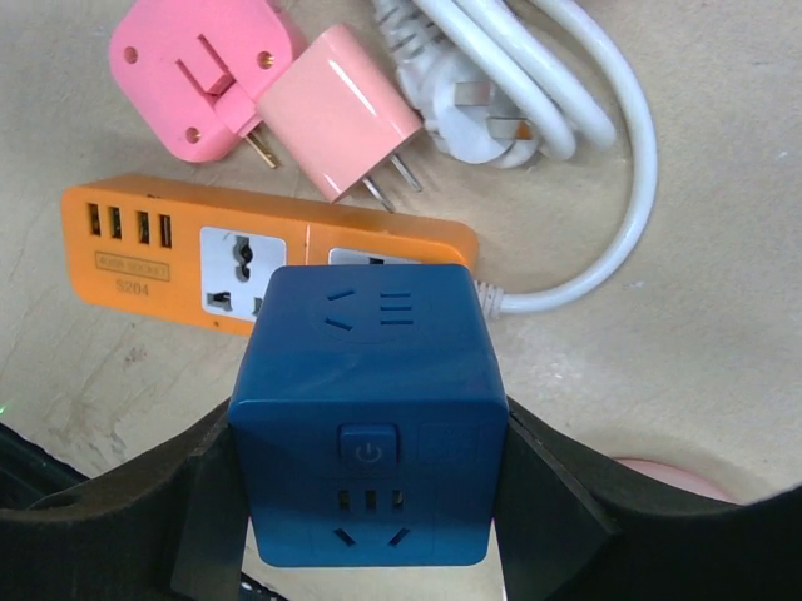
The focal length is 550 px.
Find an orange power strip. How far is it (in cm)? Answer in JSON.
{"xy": [179, 247], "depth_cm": 20.1}
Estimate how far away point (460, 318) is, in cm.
13.2
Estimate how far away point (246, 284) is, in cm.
19.9
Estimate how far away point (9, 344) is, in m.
0.286
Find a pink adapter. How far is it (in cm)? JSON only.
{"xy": [202, 53], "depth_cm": 19.0}
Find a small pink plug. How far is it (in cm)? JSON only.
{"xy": [337, 115], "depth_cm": 17.5}
